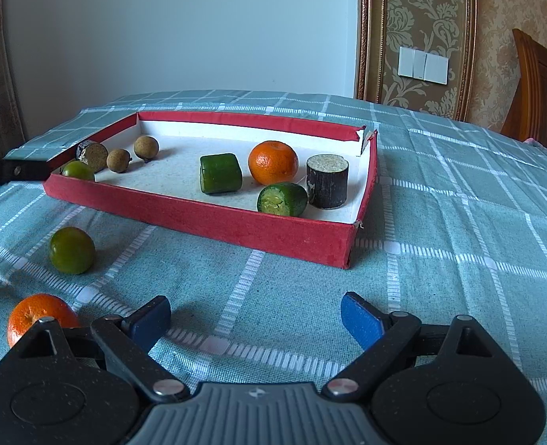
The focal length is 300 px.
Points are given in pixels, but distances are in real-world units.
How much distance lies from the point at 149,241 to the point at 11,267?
0.423ft

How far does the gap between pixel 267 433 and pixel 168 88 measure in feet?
3.214

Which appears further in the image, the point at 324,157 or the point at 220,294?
the point at 324,157

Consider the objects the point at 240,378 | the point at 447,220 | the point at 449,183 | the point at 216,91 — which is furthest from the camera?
the point at 216,91

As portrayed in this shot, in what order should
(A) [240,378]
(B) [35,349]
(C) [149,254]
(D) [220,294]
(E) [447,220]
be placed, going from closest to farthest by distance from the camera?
(B) [35,349] < (A) [240,378] < (D) [220,294] < (C) [149,254] < (E) [447,220]

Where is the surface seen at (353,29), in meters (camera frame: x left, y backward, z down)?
(-0.237, -0.699, -0.550)

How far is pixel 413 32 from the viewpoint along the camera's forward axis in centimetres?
66.0

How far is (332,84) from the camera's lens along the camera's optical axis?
2.740ft

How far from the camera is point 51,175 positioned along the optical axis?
22.8cm

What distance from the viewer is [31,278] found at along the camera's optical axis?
164 millimetres

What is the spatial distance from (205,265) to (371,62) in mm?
781

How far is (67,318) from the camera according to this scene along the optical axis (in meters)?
0.117

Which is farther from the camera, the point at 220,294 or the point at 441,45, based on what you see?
the point at 441,45

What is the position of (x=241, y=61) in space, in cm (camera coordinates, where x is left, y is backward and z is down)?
(9.1, -79.8, -48.3)

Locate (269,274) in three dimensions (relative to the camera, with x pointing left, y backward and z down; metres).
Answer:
(0.002, -0.183, 0.032)

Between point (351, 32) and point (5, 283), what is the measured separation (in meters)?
0.928

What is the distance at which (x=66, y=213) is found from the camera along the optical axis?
0.234 m

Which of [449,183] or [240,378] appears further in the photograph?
[449,183]

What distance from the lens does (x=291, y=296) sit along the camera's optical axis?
0.168 metres

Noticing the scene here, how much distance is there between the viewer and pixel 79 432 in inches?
1.36

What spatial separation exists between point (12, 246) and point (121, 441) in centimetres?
26.3

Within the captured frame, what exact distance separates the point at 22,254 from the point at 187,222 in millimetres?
155

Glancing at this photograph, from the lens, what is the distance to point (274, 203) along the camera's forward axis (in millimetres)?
205
